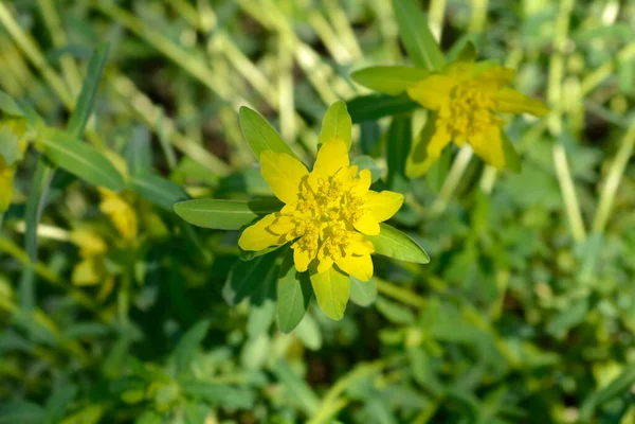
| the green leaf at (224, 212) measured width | 7 mm |
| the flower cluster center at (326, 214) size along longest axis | 23 mm |
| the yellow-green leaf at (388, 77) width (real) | 8 mm |
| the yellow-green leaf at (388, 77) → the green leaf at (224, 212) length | 61 mm |
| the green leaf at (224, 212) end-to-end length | 27 mm |
